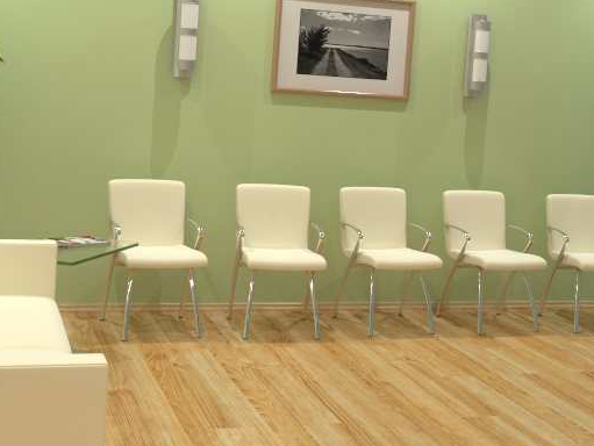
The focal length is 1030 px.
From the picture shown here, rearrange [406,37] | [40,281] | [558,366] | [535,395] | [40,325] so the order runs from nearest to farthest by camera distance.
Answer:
[40,325]
[40,281]
[535,395]
[558,366]
[406,37]

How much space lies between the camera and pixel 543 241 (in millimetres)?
7626

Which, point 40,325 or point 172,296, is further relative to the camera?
point 172,296

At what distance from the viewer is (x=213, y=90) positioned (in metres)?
6.72

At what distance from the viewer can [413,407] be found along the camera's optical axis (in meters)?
5.19

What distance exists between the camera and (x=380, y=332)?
6644 millimetres

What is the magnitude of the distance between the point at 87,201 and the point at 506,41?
10.3 feet

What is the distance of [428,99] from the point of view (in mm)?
7174

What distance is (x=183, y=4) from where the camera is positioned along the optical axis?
6448 millimetres

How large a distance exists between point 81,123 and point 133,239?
80 cm

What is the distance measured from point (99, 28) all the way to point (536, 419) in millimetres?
3527

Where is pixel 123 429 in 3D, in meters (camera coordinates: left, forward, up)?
(0.76, 4.64, -0.91)

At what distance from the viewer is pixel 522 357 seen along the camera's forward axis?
6.27 meters

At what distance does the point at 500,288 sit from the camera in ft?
24.9

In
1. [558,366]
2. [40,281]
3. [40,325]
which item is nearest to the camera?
[40,325]

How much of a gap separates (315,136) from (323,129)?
75 mm

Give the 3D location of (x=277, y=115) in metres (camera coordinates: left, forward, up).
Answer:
(0.13, 6.87, 0.72)

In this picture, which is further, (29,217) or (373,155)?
(373,155)

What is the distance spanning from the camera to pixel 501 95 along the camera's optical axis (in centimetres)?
734

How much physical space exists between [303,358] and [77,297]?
1648mm

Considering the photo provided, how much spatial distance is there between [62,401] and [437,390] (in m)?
2.87

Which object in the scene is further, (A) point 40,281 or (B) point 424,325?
(B) point 424,325

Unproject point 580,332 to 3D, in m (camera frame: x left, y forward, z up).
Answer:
(-1.93, 6.99, -0.74)
